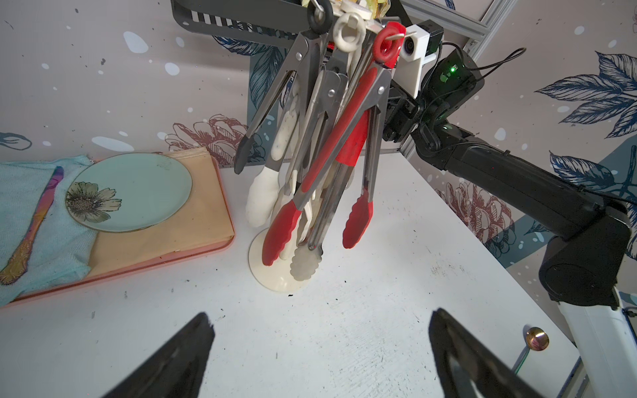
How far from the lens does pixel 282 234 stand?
256 mm

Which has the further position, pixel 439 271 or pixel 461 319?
pixel 439 271

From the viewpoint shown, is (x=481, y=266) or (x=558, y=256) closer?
(x=558, y=256)

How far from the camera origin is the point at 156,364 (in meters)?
0.07

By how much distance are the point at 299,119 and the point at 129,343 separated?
0.38 meters

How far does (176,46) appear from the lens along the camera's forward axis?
0.42 m

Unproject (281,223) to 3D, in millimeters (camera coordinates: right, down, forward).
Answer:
(-40, 31, 253)

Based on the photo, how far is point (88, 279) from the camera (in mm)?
345

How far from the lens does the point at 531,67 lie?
0.59m

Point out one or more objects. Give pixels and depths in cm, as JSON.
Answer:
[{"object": "blue cloth", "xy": [51, 241], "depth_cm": 35.3}, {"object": "pink tray", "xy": [138, 265], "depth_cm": 37.5}, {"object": "rainbow-handled spoon", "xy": [537, 339], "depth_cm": 50.0}, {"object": "pale green flowered plate", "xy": [131, 191], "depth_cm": 45.0}, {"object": "tan mat", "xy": [179, 221], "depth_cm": 44.2}]

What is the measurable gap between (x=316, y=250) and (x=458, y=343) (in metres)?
0.25

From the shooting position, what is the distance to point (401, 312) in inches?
18.36

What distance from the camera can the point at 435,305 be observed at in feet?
1.64

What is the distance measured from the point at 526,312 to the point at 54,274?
3.109 feet

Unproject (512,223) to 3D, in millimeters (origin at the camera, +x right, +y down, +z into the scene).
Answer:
(593, 81, 678)

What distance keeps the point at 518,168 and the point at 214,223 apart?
1.727ft

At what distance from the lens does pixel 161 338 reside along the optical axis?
0.33 metres

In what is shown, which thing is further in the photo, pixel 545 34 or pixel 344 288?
pixel 545 34
